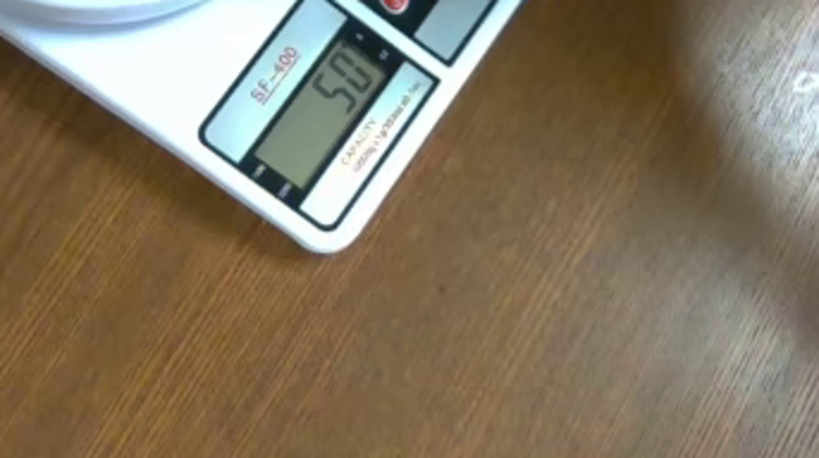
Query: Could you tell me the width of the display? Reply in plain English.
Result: 2.0 cm, roughly.
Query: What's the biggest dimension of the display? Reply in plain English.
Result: 5.0 cm, roughly.
